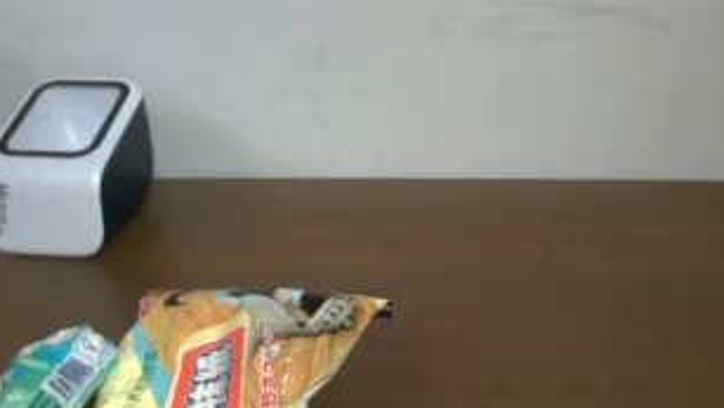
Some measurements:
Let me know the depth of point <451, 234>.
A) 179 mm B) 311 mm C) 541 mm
C
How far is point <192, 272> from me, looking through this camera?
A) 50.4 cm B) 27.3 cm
A
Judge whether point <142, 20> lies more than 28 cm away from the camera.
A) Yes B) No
A
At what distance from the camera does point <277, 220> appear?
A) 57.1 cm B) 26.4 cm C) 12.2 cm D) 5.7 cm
A
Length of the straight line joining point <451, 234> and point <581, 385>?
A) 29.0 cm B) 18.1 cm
B
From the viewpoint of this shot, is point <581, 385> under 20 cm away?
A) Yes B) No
B
